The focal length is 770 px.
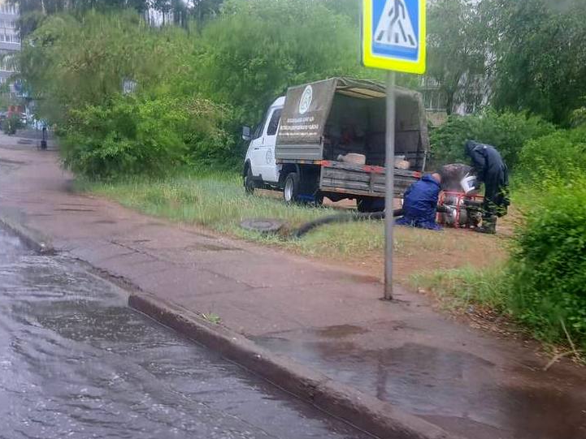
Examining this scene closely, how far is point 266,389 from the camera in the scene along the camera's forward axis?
17.2 ft

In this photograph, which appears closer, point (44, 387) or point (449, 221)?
point (44, 387)

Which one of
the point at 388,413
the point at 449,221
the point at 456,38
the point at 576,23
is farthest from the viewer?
the point at 456,38

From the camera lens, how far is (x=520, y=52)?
26.1 meters

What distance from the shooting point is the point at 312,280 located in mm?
8306

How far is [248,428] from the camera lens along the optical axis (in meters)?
4.55

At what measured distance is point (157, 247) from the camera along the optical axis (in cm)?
1026

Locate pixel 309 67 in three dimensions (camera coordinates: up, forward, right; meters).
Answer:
(4.78, 24.29, 0.51)

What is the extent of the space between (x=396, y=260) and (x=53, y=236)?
16.7ft

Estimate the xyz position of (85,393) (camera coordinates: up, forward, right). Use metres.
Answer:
(-1.15, 5.03, -1.37)

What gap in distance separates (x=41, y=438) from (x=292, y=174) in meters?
12.3

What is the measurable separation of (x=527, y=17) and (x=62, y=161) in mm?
16066

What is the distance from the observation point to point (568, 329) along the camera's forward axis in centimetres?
583

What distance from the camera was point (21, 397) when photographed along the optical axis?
192 inches

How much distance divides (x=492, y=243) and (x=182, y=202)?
625cm

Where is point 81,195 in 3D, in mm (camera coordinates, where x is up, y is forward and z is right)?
(534, 17455, -4802)

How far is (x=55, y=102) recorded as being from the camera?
63.5 feet

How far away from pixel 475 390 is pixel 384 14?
3429mm

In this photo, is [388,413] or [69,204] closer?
[388,413]

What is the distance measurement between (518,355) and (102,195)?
13040 mm

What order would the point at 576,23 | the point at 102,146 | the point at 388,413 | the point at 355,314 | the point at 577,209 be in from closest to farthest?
the point at 388,413 → the point at 577,209 → the point at 355,314 → the point at 102,146 → the point at 576,23

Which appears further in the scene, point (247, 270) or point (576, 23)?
point (576, 23)

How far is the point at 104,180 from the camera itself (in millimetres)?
18905
